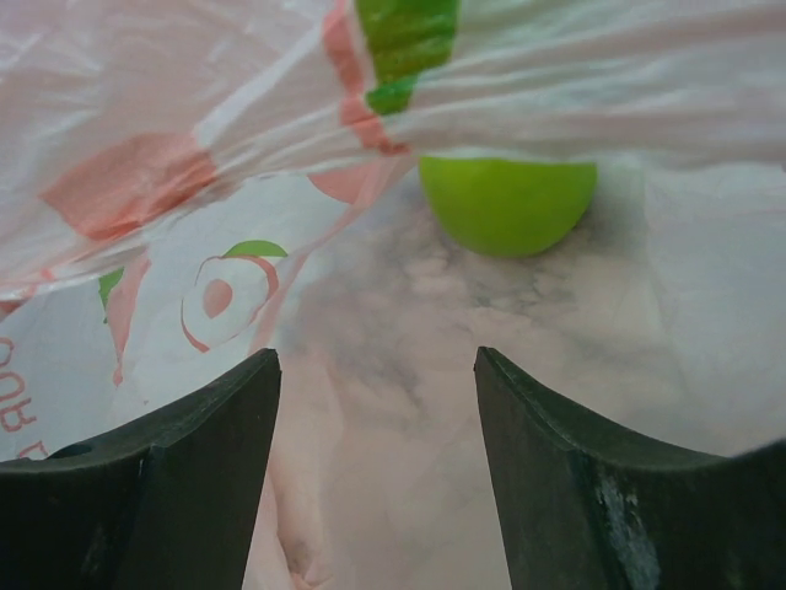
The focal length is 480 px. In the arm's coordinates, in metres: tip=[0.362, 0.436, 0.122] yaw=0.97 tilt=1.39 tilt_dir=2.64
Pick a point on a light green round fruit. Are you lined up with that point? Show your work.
Light green round fruit: pixel (506, 203)
Where the gripper would land, going straight down: (493, 427)
Gap right in the image ≈ 0.037 m
Gap up in the image ≈ 0.076 m
Image right, in the arm's axes = (cos(yaw), sin(yaw)) = (cos(0.97), sin(0.97)) = (0.565, 0.825)
Image up, in the arm's axes = (-sin(yaw), cos(yaw)) = (-0.825, 0.565)
Move = gap right × image right + gap up × image up = 0.037 × (0.565, 0.825) + 0.076 × (-0.825, 0.565) = (-0.042, 0.073) m
Target = tip + move = (0.362, 0.436) + (-0.042, 0.073) = (0.320, 0.509) m
Distance to move = √((-0.042)² + 0.073²) = 0.084 m
Lined up (within 0.02 m)? 0.084 ≥ 0.02, so no
